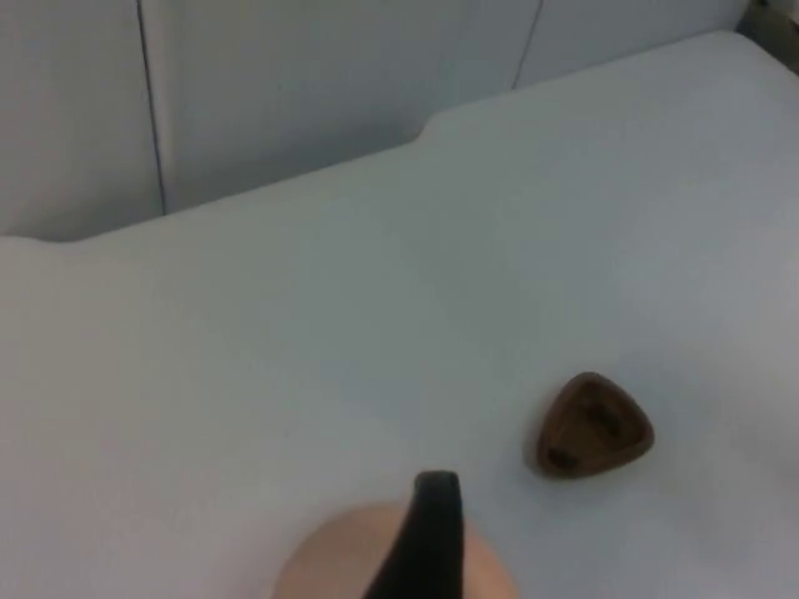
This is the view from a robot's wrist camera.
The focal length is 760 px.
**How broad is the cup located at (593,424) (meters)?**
about 0.065 meters

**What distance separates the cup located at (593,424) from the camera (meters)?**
about 0.588 meters

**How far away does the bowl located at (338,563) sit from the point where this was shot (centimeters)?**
about 47.1 centimeters

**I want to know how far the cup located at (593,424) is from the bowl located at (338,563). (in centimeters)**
about 22.9 centimeters

